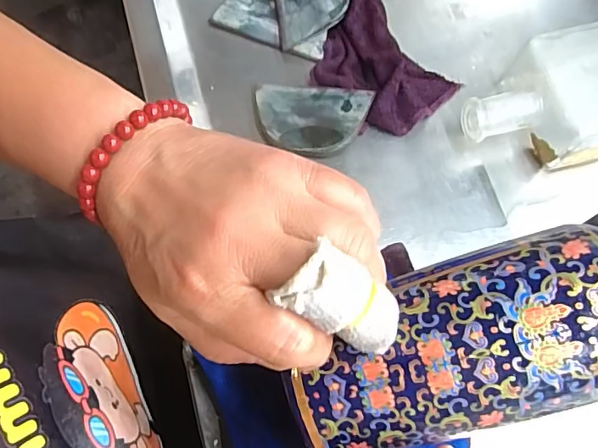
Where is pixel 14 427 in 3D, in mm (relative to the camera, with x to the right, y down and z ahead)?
(-132, 95, 218)

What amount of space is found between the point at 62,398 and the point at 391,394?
0.175m

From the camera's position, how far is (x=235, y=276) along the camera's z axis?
17.2 cm

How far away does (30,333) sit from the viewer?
25.8 centimetres

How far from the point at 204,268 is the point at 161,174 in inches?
1.97

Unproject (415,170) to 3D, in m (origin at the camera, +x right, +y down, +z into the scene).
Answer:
(0.089, -0.040, 0.389)

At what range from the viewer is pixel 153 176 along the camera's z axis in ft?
0.661

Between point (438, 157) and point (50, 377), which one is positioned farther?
point (438, 157)

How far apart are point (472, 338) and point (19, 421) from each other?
21.1 centimetres

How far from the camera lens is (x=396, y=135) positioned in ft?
1.294

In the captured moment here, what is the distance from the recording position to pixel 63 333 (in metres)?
0.288

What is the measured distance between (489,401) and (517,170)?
0.245 meters

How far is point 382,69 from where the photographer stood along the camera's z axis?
400mm

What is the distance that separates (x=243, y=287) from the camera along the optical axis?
0.567 ft

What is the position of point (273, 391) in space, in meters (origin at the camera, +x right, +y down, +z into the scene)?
(-0.015, 0.098, 0.276)

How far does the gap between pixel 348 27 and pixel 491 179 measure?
167mm

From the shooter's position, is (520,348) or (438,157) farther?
(438,157)

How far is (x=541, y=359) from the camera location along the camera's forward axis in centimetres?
19.9

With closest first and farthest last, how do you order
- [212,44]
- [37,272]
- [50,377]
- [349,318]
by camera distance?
[349,318] → [50,377] → [37,272] → [212,44]

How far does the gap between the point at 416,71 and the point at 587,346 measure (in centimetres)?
28.0

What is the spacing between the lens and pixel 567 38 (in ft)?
1.273

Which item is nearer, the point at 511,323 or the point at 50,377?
the point at 511,323

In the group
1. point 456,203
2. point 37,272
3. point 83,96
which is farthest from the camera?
point 456,203
